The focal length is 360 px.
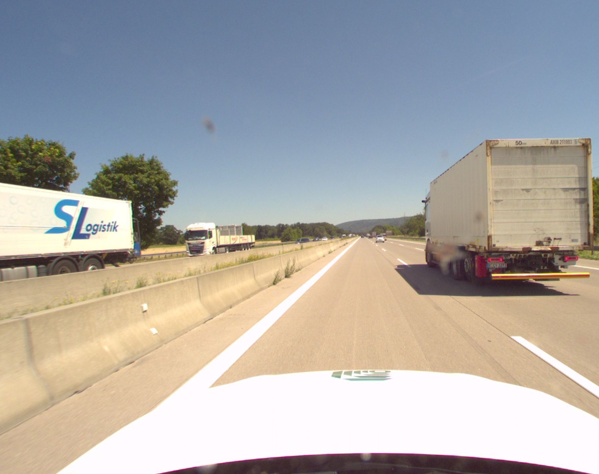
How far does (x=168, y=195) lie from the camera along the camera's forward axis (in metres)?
44.6

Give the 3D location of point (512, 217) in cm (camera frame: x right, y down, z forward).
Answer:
(459, -40, 715)

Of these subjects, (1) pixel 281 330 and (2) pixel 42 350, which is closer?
(2) pixel 42 350

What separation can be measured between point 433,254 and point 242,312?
10157 millimetres

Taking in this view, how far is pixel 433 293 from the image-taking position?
8747 millimetres

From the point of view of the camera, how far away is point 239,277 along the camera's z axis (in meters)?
9.57

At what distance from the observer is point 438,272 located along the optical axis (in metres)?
13.6

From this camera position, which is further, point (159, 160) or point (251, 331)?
point (159, 160)

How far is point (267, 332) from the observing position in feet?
19.6

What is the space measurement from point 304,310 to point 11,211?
1098 cm

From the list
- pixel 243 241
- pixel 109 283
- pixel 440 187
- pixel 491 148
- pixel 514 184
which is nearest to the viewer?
pixel 514 184

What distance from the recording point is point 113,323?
195 inches

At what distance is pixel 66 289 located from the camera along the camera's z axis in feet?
23.9

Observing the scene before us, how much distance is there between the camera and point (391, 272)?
14145 mm

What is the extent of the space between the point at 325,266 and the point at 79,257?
1013cm

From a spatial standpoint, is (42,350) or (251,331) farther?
(251,331)

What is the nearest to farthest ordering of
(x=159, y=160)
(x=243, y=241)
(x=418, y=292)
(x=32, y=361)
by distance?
(x=32, y=361) → (x=418, y=292) → (x=159, y=160) → (x=243, y=241)

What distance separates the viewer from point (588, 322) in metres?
5.43

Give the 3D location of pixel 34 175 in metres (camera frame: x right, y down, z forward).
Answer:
(-18.96, -4.47, 30.14)

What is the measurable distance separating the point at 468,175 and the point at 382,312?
5.08 m

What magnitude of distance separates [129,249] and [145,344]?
14758 mm

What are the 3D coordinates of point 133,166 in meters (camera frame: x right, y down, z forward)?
(-17.20, -7.42, 42.27)

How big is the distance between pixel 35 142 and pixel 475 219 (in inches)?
1305
